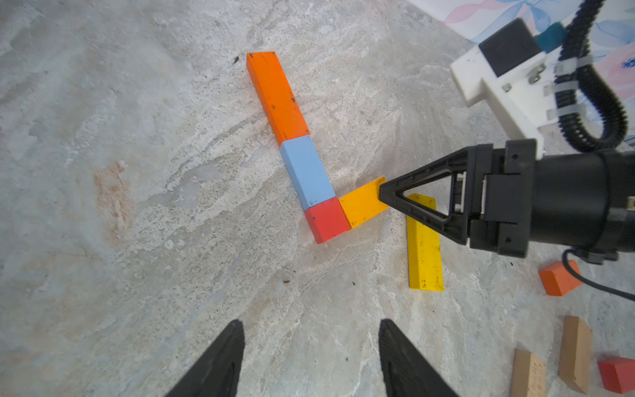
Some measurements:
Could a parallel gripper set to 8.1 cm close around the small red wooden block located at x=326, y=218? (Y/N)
Y
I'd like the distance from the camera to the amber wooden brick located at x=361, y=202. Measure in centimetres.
Maybe 20.8 cm.
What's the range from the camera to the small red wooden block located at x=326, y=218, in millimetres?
Close to 191 mm.
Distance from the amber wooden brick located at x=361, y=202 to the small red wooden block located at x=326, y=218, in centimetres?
The distance is about 4.0 cm.
